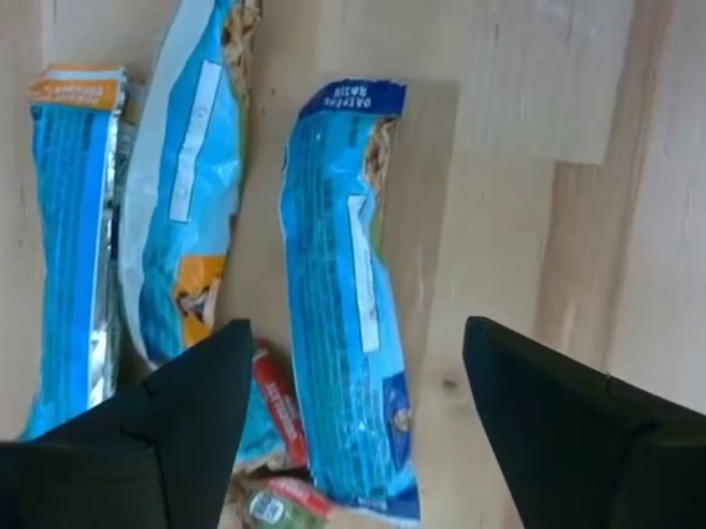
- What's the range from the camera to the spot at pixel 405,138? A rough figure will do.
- 145 millimetres
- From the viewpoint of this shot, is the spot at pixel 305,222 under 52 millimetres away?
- nope
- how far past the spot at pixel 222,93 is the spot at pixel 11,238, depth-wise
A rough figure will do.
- 31 millimetres
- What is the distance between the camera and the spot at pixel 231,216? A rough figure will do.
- 147 millimetres
